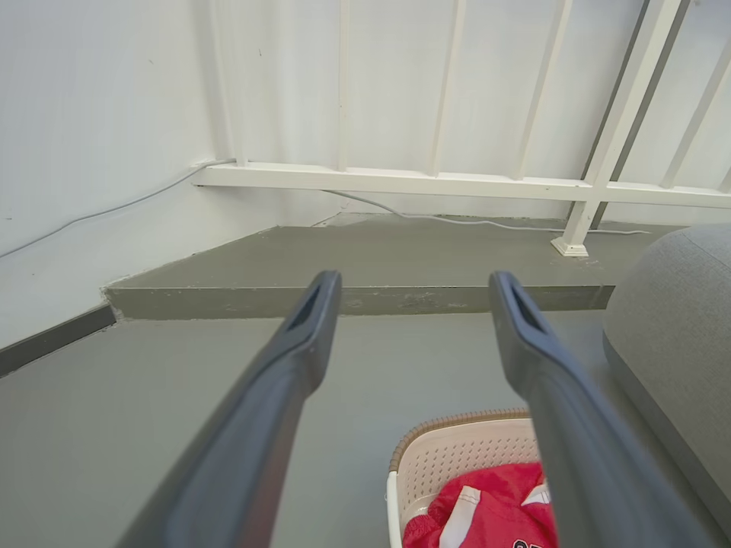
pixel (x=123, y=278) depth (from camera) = 71.8 cm
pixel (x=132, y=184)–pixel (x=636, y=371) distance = 87.2 cm
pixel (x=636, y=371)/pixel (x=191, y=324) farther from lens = pixel (x=191, y=324)
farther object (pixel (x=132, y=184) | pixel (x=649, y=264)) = pixel (x=132, y=184)
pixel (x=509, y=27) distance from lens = 78.3 cm
